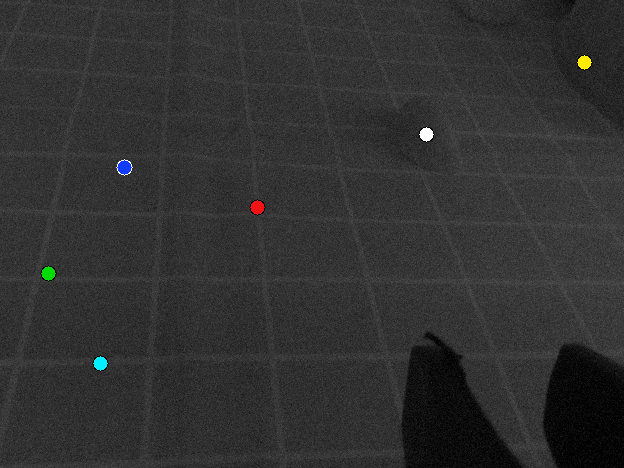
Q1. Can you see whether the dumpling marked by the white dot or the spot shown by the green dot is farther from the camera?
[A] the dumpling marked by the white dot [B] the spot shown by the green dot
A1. A

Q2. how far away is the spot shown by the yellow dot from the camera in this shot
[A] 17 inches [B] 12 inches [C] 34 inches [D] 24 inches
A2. A

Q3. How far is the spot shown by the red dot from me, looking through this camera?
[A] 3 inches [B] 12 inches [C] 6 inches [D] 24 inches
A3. B

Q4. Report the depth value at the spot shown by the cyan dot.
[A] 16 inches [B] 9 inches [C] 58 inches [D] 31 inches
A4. B

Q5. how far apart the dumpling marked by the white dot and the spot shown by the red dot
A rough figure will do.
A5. 5 inches

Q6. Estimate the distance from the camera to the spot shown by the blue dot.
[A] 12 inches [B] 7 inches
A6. A

